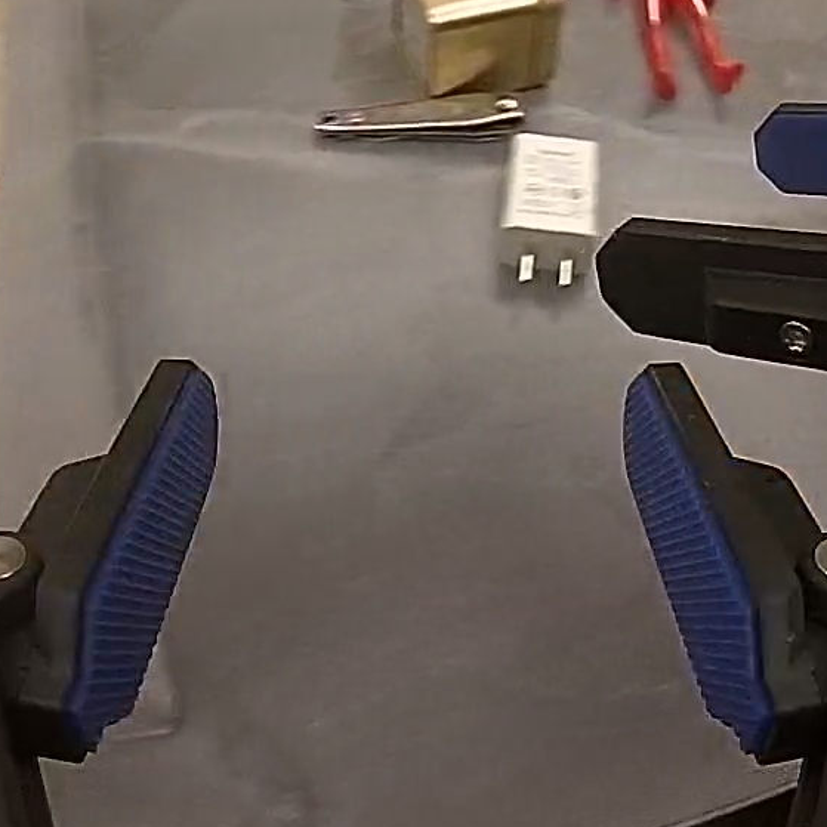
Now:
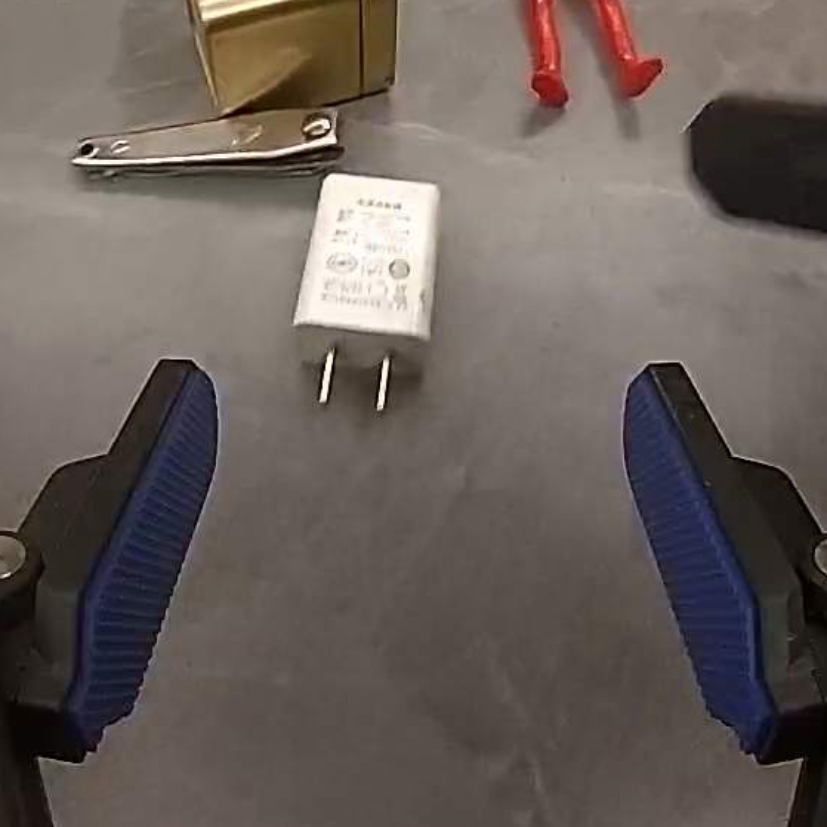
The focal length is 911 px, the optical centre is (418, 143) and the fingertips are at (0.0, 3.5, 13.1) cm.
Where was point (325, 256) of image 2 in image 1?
[521, 185]
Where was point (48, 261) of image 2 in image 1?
[298, 200]
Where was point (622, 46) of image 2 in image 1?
[714, 57]
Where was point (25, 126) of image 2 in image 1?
[268, 104]
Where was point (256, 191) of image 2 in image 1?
[458, 149]
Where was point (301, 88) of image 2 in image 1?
[488, 79]
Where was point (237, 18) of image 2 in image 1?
[455, 23]
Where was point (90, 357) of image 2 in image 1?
[341, 263]
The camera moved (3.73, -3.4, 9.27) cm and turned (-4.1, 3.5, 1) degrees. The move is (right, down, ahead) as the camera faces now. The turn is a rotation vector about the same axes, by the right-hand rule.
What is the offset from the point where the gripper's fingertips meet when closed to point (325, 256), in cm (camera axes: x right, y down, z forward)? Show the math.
Match in image 1: (521, 185)
Lens distortion: small
With the camera's turn undone = (521, 185) rotated by (4.1, -3.5, -1) degrees = (465, 118)
Parallax in x = 465 - 325 = 140 px
Pixels from centre = 465 - 418 = 47 px
Depth = (focal length * move right - pixels from centre * move ahead) / parallax = (911 * 3.73 - 47 * 9.27) / 140 = (3398.03 - 435.69) / 140 = 2962.34 / 140 = 21.2 cm
Right of the camera = (x - centre x) * depth / focal length = (325 - 418) * 21.2 / 911 = -2.2 cm
Down from the camera = (y - centre y) * depth / focal length = (256 - 143) * 21.2 / 911 = 2.6 cm
From the fingertips = (right, down, depth) - fingertips = (-2.2, 2.6, 21.2) - (0.0, 3.5, 13.1) = (-2.2, -0.9, 8.1) cm
Between the fingers? no
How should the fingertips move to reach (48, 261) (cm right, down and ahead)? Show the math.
Match in image 1: (298, 200)
Lens distortion: too large to triangulate
Depth by eye ≈ 22.7 cm
Right of the camera ≈ -9.9 cm
Down from the camera ≈ 3.1 cm
From the fingertips = (right, down, depth) - fingertips = (-9.9, 3.1, 22.7) - (0.0, 3.5, 13.1) = (-9.9, -0.4, 9.6) cm
Between the fingers? no
